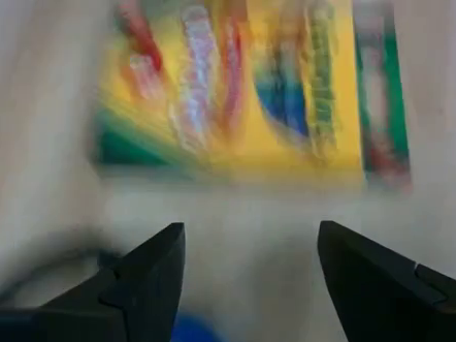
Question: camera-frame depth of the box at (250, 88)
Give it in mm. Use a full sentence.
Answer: From the viewpoint of this photo, the box at (250, 88) is 127 millimeters away.

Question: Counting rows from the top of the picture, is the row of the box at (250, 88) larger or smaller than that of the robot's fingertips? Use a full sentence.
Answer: The row number is smaller for the box at (250, 88).

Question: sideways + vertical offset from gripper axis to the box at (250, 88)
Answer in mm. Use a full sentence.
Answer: The alignment correction needed for the box at (250, 88) in the end effector's frame is 2 millimeters to the left and 45 millimeters up.

